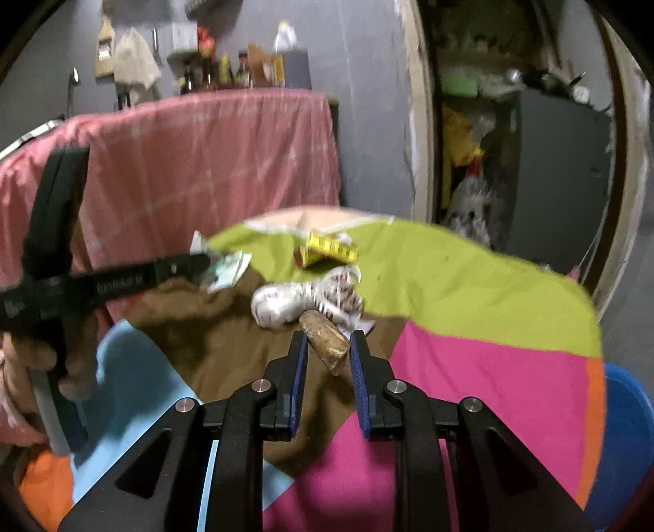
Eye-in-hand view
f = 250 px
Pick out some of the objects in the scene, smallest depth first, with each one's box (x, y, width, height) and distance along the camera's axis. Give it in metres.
yellow cloth: [210, 220, 392, 139]; 0.226 m
yellow small box: [305, 232, 53, 32]; 0.260 m
pink checkered cloth: [0, 89, 340, 197]; 0.266 m
beige cloth: [245, 206, 149, 26]; 0.354 m
glass bottle: [180, 61, 15, 34]; 0.559 m
glass bottle: [218, 54, 16, 34]; 0.584 m
glass bottle: [235, 50, 16, 38]; 0.599 m
yellow cloth: [441, 106, 43, 103]; 1.227 m
clear plastic bag: [445, 175, 47, 72]; 1.304 m

